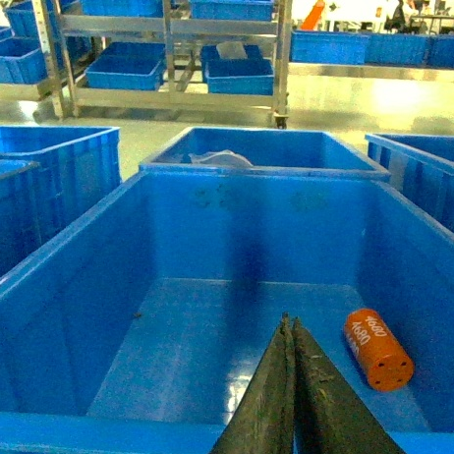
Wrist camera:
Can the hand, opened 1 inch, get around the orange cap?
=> nope
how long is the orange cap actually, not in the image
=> 3.4 inches
